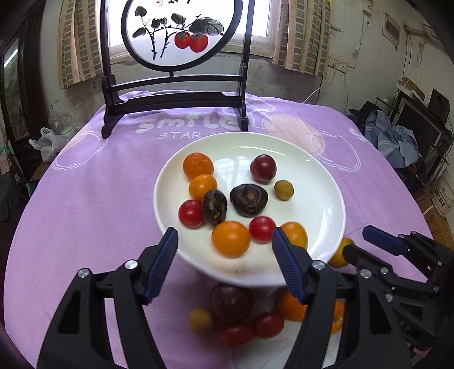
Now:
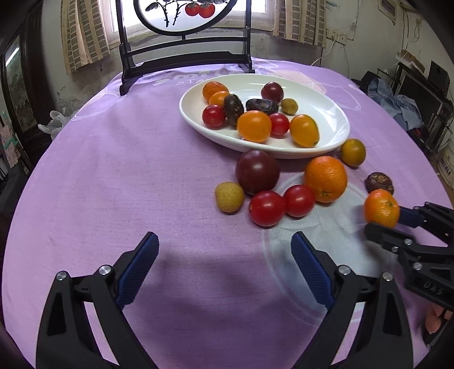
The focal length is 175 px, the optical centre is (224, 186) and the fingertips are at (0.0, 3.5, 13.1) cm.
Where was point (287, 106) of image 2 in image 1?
[281, 191]
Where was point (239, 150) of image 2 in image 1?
[213, 279]
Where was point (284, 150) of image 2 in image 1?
[260, 285]
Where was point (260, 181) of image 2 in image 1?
[231, 315]
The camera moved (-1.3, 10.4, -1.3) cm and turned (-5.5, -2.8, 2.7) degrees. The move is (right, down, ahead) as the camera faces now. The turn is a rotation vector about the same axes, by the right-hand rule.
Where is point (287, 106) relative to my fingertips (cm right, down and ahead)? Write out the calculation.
In image 1: (281, 191)
Lens distortion: too large to triangulate
Depth by eye ≈ 23.3 cm
Right of the camera ≈ 9.6 cm
Down from the camera ≈ -12.2 cm
From the fingertips = (right, down, depth) − fingertips = (9.6, -12.2, 23.3) − (0.0, 3.5, 13.1) = (9.6, -15.7, 10.2) cm
Between the fingers? no
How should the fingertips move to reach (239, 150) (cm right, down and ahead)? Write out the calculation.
In image 1: (213, 279)
Lens distortion: large, but it mostly cancels out here
Without the rotation = (213, 279) rotated by (5.5, 2.8, -2.7) degrees = (226, 259)
Disparity in y = 259 − 150 = 109 px
Pixels from centre = 259 − 186 = 73 px
Depth = (focal length × move down − pixels from centre × move ahead) ÷ disparity = (175 × 10.4 − 73 × (-1.3)) ÷ 109 = (1820 − (-94.9)) ÷ 109 = 1914.9 ÷ 109 = 17.6 cm
Right of the camera = (x − centre x) × depth ÷ focal length = (239 − 224) × 17.6 ÷ 175 = 1.5 cm
Down from the camera = (y − centre y) × depth ÷ focal length = (150 − 186) × 17.6 ÷ 175 = -3.6 cm
From the fingertips = (right, down, depth) − fingertips = (1.5, -3.6, 17.6) − (0.0, 3.5, 13.1) = (1.5, -7.1, 4.5) cm
Between the fingers? no
